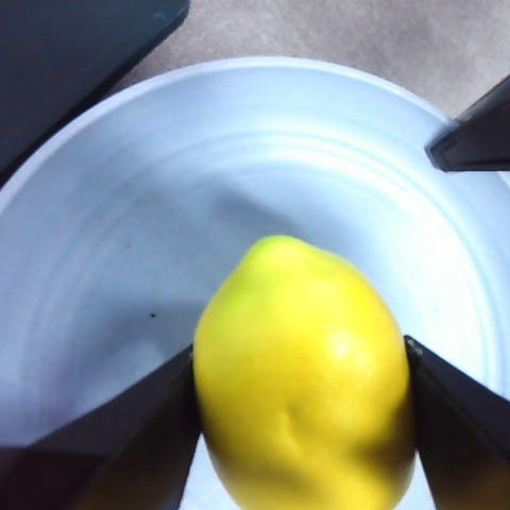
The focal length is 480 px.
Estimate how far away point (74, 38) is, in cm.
25.1
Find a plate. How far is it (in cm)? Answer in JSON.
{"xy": [118, 245], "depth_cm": 19.5}
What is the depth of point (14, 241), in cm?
16.4
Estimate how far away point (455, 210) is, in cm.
21.3
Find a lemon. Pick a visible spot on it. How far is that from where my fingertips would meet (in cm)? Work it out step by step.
Where the fingertips would meet: at (305, 353), depth ≈ 13.3 cm
Lemon: at (302, 383), depth ≈ 9.8 cm
Ahead = object depth − fingertip depth = 9.8 − 13.3 = -3.5 cm
Right of the fingertips ≈ -0.1 cm
Down from the fingertips ≈ -0.1 cm
Distance = √(ahead² + right² + down²) = √((-3.5)² + (-0.1)² + (-0.1)²) = 3.5 cm
